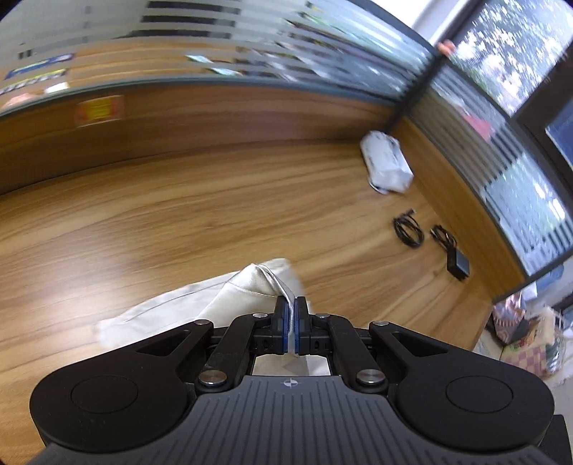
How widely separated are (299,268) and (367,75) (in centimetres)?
47.6

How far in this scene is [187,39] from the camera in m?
0.31

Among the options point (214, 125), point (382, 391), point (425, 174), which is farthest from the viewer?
point (425, 174)

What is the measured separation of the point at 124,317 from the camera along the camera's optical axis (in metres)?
0.28

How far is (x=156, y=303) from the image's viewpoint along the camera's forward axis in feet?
0.99

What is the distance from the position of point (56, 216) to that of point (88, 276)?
0.410 ft

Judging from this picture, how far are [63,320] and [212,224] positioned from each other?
263mm

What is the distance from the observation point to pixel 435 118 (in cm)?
60.2

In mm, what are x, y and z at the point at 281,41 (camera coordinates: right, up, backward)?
(-11, 361, -380)

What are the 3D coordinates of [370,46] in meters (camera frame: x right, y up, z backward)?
(0.181, 0.434, -0.453)

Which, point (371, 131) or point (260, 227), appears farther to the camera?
point (371, 131)

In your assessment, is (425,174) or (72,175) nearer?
(72,175)

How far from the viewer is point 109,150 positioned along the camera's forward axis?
36.6cm

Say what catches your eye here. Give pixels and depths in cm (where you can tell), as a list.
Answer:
- small black adapter [458,267]: 54.3 cm
- white packet [385,163]: 58.7 cm
- garment [247,286]

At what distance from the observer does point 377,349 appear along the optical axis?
0.282 feet

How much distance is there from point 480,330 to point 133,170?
2.648 feet

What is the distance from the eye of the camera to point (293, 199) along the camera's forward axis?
49.9 cm

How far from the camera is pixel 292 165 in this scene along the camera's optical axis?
550mm
